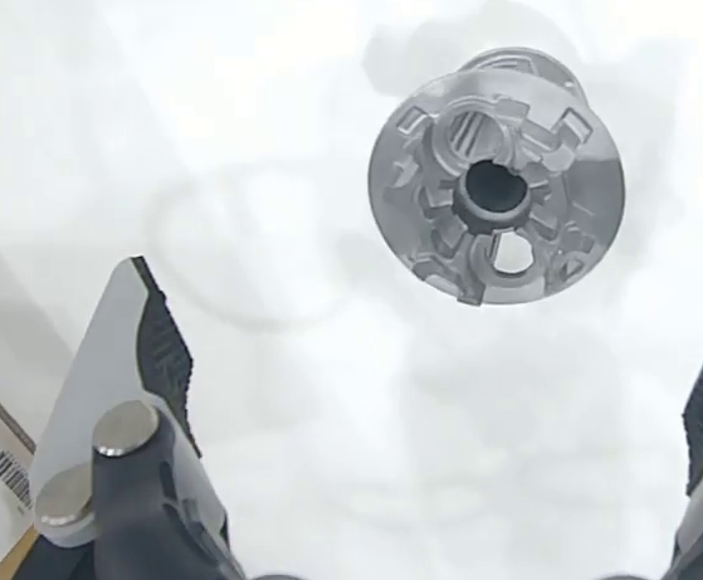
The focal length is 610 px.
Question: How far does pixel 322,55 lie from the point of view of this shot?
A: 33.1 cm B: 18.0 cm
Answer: B: 18.0 cm

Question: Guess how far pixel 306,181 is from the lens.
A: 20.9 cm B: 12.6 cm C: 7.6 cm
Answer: A: 20.9 cm

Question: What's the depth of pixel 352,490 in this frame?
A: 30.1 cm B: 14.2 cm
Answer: A: 30.1 cm

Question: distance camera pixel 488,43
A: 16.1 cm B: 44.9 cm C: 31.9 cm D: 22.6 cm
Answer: A: 16.1 cm

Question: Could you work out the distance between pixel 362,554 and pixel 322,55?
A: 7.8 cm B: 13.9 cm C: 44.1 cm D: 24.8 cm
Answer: D: 24.8 cm

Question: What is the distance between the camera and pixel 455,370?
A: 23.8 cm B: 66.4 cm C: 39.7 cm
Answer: A: 23.8 cm

